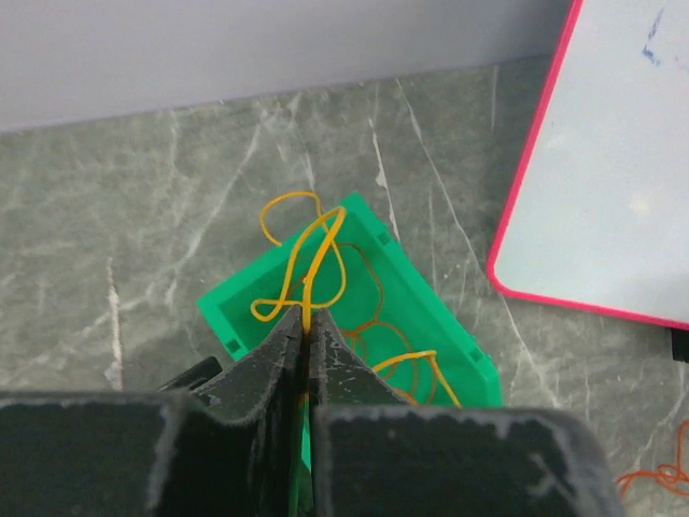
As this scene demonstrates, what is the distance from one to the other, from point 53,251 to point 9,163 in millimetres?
83

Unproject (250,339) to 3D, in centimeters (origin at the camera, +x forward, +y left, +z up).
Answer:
(30.4, 6.2, -5.3)

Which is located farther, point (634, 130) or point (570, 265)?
point (570, 265)

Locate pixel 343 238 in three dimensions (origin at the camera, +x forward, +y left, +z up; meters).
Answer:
(0.327, 0.001, 0.014)

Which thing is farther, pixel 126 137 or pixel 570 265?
pixel 126 137

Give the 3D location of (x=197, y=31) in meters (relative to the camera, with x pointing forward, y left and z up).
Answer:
(0.315, 0.101, 0.155)

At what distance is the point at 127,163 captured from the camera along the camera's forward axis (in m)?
0.365

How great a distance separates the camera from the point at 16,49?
0.293 meters

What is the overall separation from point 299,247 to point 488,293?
16.9 centimetres

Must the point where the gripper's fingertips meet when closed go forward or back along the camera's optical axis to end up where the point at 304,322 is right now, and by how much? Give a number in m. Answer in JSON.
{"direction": "back", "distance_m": 0.021}

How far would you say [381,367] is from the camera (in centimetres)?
34.0

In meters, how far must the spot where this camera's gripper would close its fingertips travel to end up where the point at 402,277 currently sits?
0.146

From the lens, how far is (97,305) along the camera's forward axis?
33.9 centimetres

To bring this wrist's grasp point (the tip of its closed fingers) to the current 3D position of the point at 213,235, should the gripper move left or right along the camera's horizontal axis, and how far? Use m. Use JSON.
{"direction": "left", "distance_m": 0.091}

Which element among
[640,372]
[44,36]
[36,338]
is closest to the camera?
[44,36]

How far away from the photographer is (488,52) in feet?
1.317

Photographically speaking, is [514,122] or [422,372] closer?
[422,372]

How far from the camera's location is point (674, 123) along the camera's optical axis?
0.294m

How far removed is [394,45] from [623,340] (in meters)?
0.296

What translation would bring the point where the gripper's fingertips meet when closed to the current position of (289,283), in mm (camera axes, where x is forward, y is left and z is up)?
(148, 25, 2)

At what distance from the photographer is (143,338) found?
33.7cm

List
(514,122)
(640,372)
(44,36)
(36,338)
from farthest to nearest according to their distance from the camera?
(514,122)
(640,372)
(36,338)
(44,36)

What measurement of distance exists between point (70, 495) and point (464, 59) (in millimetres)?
438

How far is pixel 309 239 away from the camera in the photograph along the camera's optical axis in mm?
288

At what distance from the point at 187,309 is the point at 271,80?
0.644ft

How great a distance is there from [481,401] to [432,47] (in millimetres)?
277

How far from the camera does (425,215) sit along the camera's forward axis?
0.380 metres
